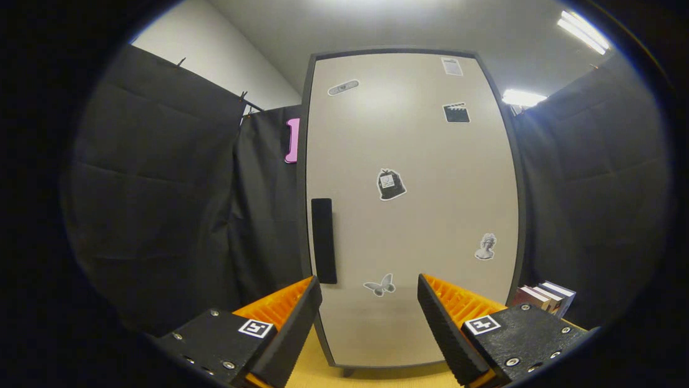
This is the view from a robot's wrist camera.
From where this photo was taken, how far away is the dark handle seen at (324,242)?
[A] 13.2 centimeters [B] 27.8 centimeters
[B] 27.8 centimeters
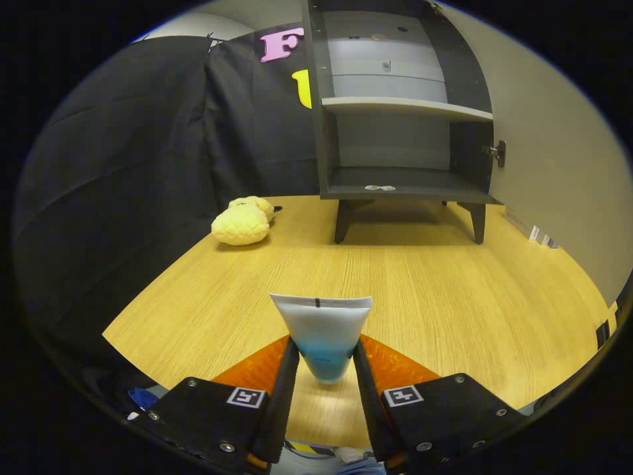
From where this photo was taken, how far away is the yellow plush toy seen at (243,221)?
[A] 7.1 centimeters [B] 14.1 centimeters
[B] 14.1 centimeters
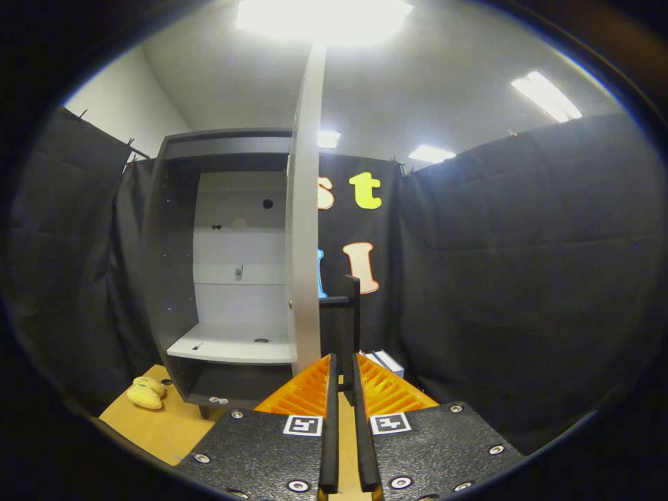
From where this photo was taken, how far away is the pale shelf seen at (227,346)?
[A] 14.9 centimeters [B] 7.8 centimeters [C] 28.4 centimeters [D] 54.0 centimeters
[A] 14.9 centimeters
